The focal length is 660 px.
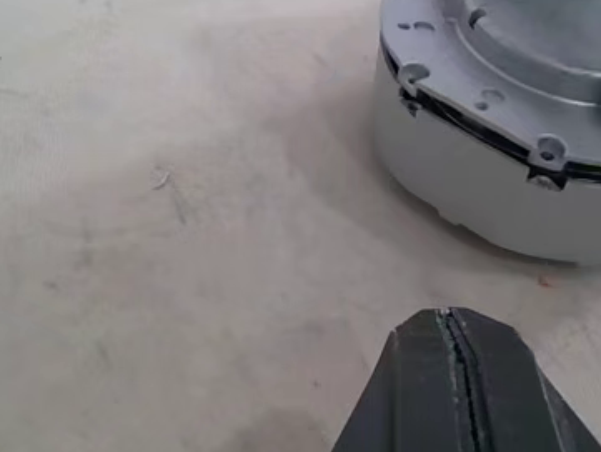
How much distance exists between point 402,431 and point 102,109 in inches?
6.01

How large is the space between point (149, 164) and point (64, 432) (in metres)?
0.074

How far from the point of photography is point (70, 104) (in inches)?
7.57

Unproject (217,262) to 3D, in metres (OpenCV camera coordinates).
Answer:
(-0.019, 0.009, 0.156)

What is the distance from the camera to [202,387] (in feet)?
0.444

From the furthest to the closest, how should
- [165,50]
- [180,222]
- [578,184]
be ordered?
[165,50] → [180,222] → [578,184]

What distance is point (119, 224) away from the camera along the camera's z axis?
165 mm

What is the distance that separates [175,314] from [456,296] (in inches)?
2.47

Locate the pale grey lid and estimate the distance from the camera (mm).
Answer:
[563, 20], 151 mm

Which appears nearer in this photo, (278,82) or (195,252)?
(195,252)

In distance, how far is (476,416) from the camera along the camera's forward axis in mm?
63

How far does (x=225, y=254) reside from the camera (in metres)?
0.158

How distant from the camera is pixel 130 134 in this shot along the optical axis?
7.29 inches

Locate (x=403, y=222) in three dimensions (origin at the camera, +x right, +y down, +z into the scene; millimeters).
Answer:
(26, -1, 164)

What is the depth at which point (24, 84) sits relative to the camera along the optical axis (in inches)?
7.73

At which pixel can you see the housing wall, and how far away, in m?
[521, 189], 0.139 m

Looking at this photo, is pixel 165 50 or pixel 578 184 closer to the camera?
pixel 578 184

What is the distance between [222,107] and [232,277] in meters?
0.060

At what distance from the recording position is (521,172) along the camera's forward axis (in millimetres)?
136
